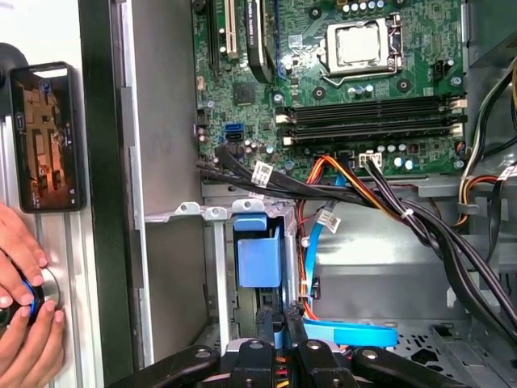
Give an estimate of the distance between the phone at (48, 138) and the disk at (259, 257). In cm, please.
32
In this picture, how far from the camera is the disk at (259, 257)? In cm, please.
17
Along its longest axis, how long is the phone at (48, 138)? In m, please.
0.16
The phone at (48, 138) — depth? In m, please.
0.36
